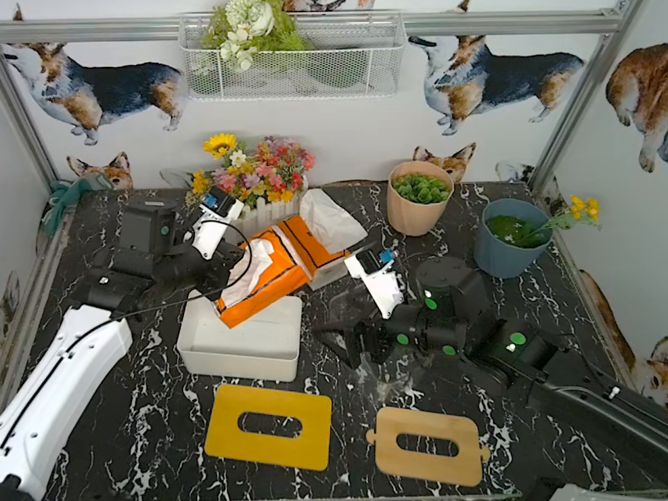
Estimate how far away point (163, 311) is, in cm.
102.5
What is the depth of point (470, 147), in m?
1.208
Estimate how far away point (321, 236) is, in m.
1.033
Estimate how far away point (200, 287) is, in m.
0.701
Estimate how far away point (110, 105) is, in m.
1.091
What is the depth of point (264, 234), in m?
0.804
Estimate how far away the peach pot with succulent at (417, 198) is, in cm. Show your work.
Opposite edges: (385, 198), (449, 198)
Actual size ≈ 12.9 cm
Size in the image = 449 - 385 = 64 px
Focal length ≈ 510 px
Depth = focal length × actual size / size in the image = 510 × 12.9 / 64 = 102.8 cm
